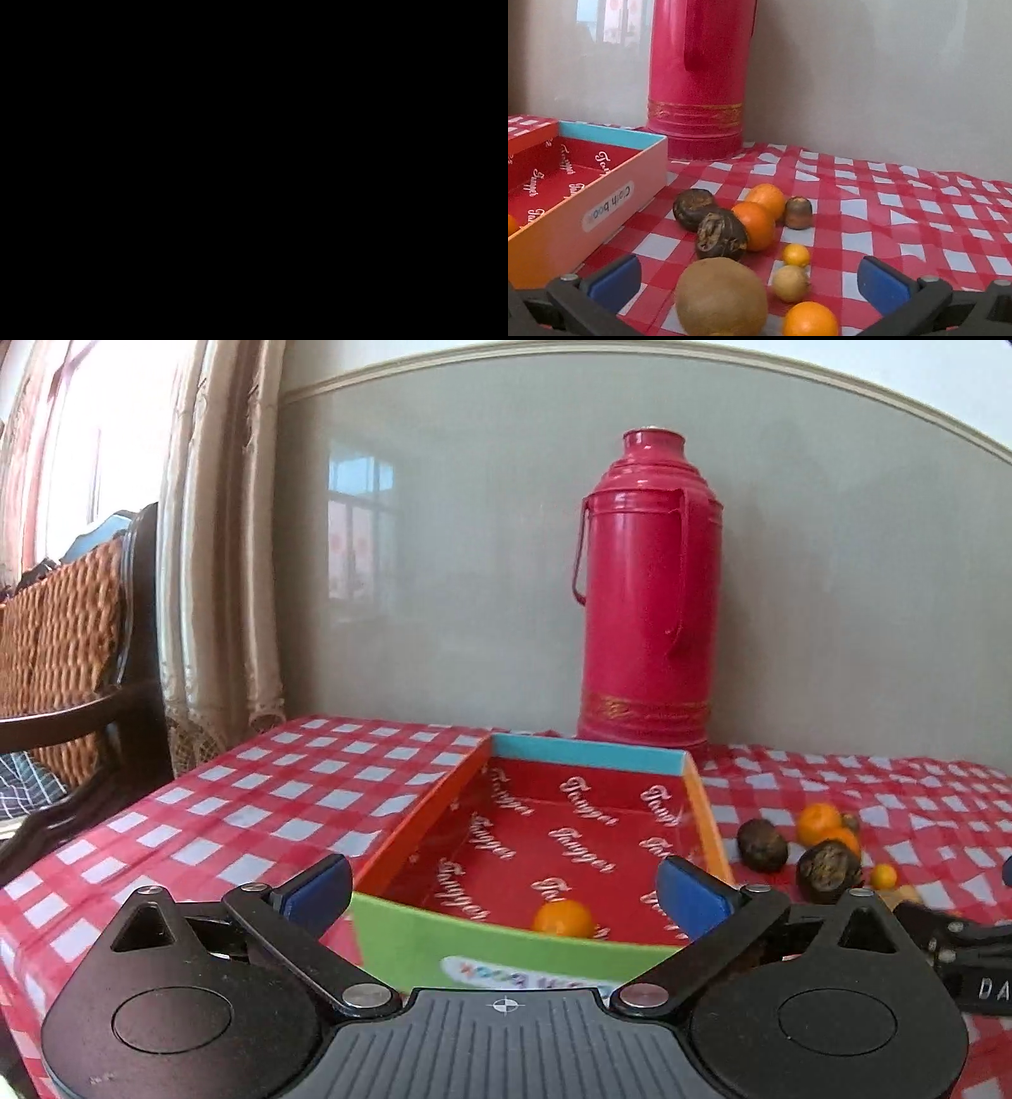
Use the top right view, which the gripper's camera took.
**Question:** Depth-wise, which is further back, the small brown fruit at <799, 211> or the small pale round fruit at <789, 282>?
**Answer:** The small brown fruit

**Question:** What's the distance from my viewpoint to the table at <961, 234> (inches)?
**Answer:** 12.5 in

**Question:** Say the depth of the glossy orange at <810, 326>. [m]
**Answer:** 0.166 m

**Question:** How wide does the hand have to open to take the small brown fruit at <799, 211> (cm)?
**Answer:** 2.7 cm

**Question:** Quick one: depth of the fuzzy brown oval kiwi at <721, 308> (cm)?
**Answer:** 16.2 cm

